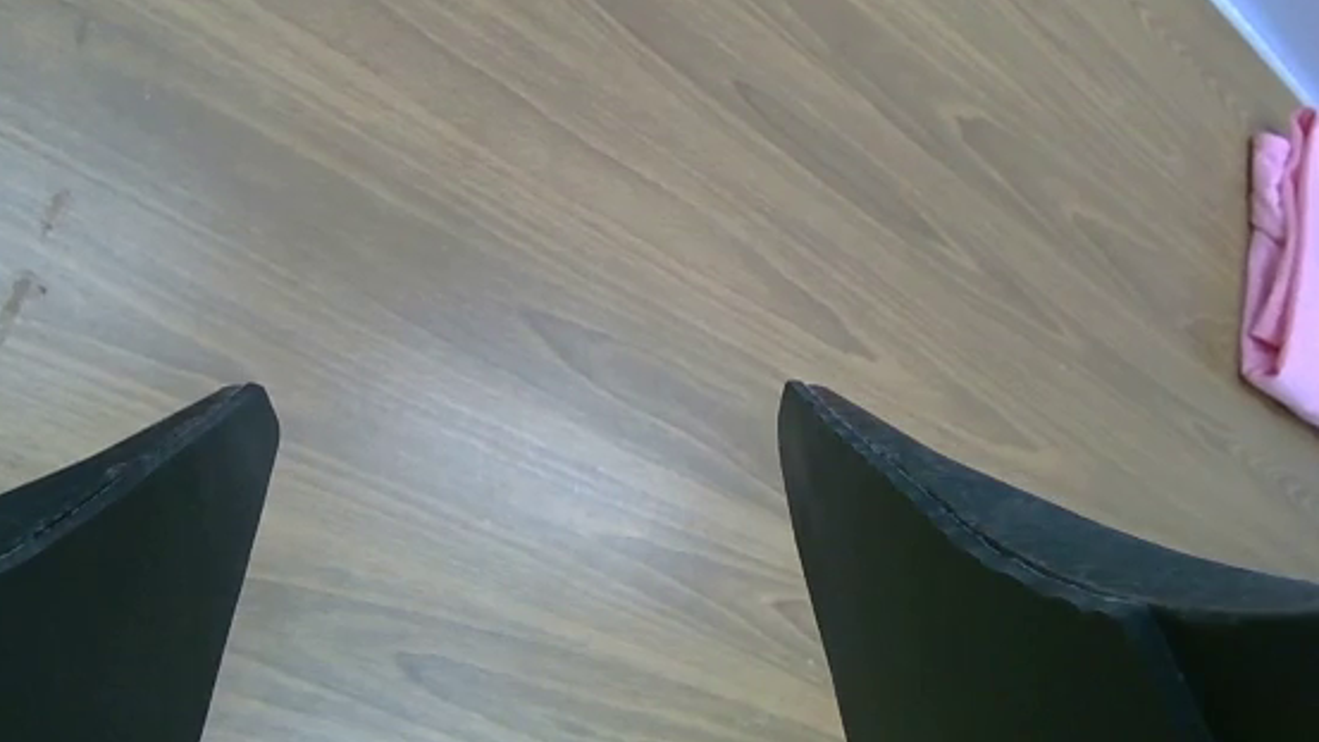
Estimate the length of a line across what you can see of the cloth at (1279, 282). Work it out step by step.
Actual size ~ 18.7 cm
Endpoints: (1279, 134), (1279, 399)
Size in the image = 399 - 134 = 265 px
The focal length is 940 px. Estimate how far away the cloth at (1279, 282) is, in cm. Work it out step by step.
Distance from the camera = focal length * actual size / size in the image = 940 * 18.7 / 265 = 66.3 cm
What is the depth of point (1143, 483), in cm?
56.2
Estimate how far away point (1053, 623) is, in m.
0.070
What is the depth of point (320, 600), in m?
0.322
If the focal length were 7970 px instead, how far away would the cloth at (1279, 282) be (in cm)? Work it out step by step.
Distance from the camera = focal length * actual size / size in the image = 7970 * 18.7 / 265 = 562.4 cm
